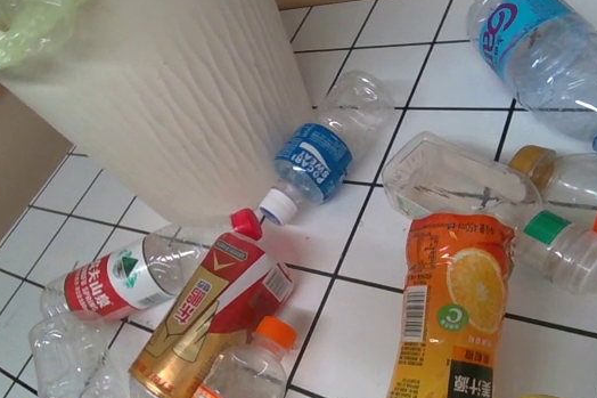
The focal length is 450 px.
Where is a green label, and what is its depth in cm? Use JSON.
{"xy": [546, 225], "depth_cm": 28.8}
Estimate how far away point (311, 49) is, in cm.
57.9
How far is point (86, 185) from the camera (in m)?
0.622
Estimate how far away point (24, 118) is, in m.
0.700
